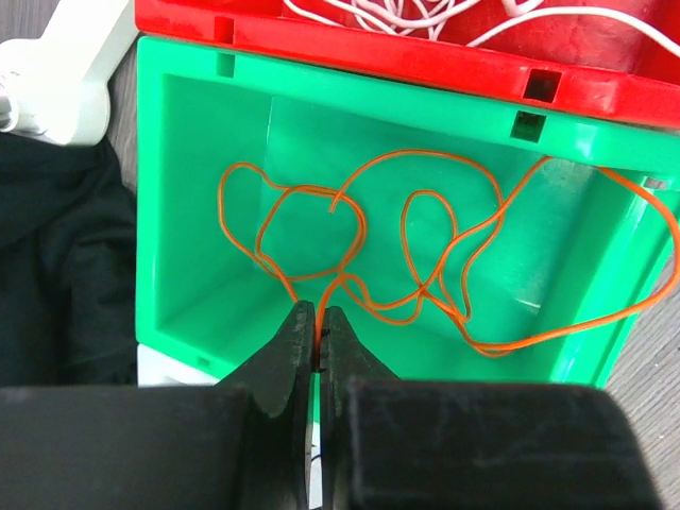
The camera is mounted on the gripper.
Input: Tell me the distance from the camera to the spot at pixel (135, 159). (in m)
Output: Depth: 0.260 m.
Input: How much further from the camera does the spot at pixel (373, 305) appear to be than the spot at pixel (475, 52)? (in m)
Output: Close to 0.115 m.
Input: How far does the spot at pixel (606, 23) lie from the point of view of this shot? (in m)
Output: Looks like 0.162 m.
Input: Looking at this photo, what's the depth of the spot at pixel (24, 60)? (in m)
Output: Depth: 0.217 m.
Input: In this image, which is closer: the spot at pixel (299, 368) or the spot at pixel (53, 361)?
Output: The spot at pixel (299, 368) is the nearer one.
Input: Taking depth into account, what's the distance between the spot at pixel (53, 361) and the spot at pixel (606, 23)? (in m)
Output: They're about 0.307 m apart.
